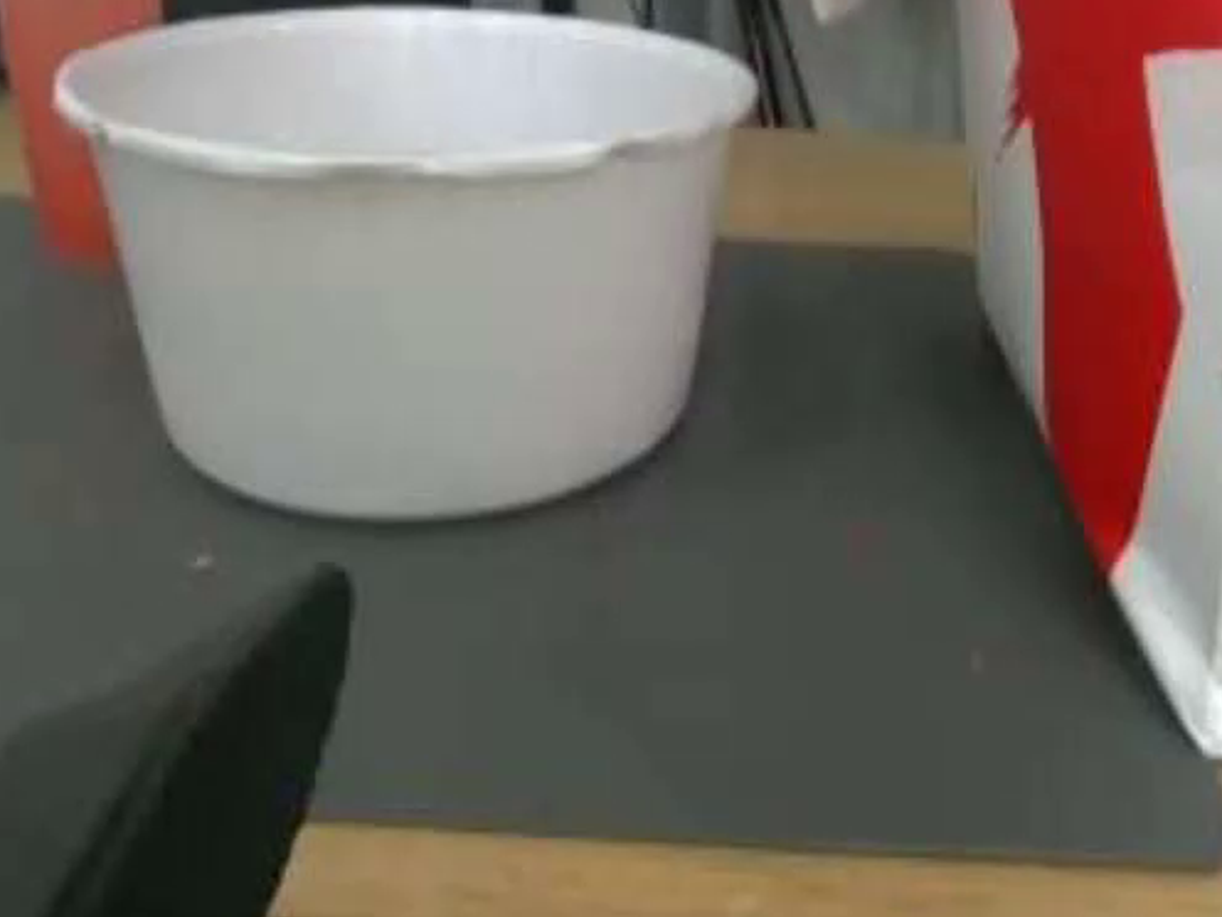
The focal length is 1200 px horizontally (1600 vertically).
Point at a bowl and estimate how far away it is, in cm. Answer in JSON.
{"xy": [412, 232], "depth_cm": 33.0}
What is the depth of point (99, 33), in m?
0.525
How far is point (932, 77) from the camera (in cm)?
309.4
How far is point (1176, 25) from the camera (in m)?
0.283
